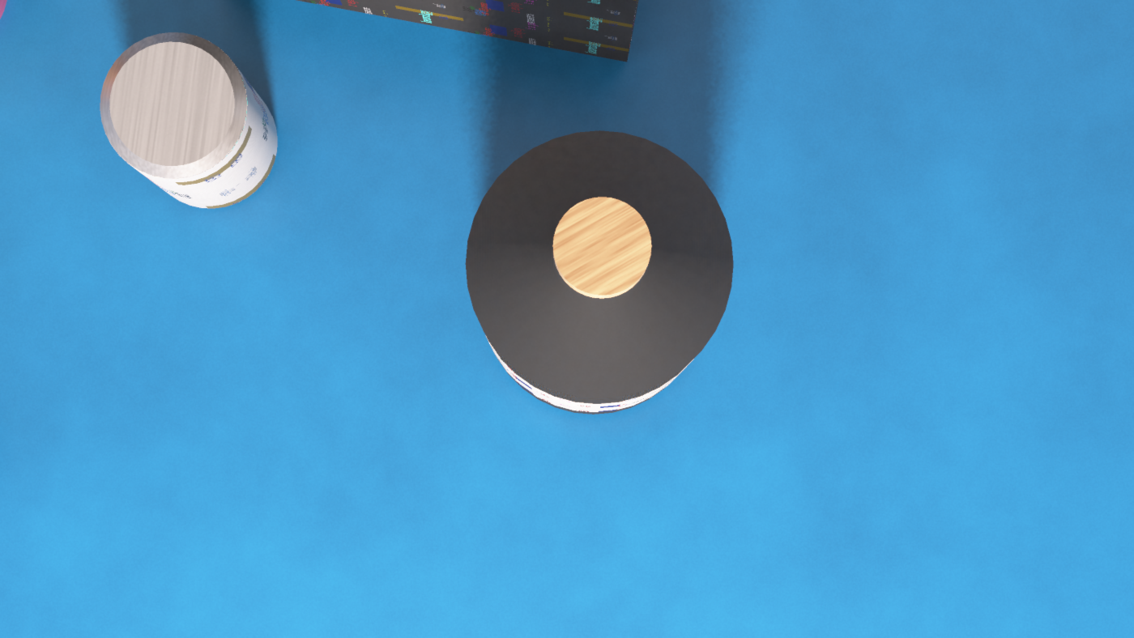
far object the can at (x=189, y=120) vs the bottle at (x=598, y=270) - The can
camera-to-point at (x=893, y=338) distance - 51.4 in
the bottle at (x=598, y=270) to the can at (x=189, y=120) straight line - 9.4 in
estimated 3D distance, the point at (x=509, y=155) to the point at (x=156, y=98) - 7.2 in
